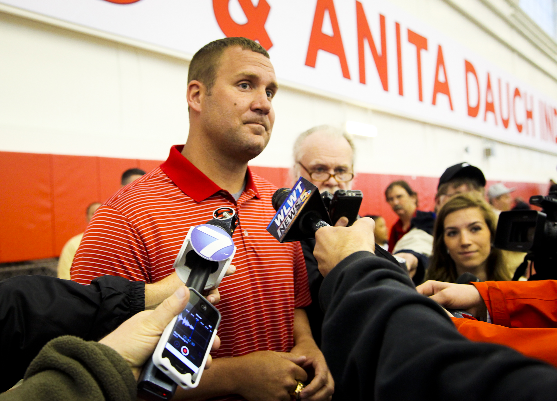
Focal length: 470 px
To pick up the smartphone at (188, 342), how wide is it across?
60 millimetres.
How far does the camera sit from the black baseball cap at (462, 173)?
1953 millimetres.
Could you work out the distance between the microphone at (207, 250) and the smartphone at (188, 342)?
118 millimetres.
